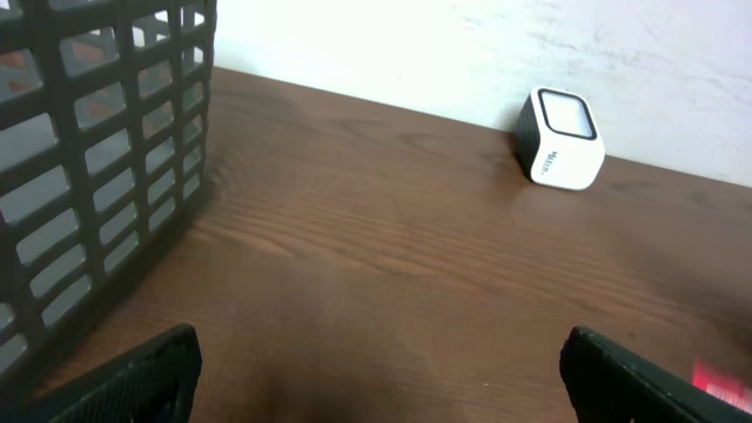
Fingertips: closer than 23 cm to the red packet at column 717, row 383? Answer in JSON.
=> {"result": false}
